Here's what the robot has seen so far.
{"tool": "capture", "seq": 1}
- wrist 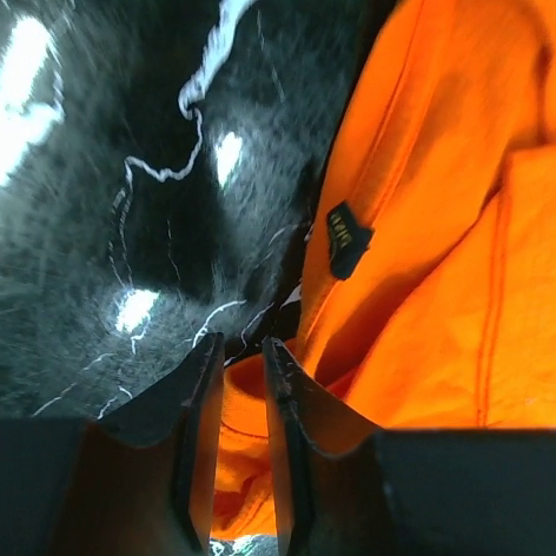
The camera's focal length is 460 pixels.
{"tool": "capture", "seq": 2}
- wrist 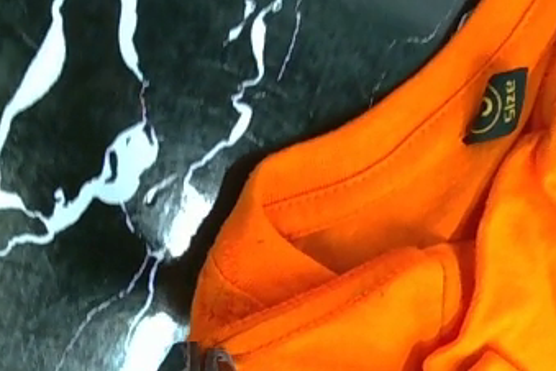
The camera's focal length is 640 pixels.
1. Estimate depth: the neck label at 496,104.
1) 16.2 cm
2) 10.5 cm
1)
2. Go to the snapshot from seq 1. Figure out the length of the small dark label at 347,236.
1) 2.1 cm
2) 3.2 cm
1)
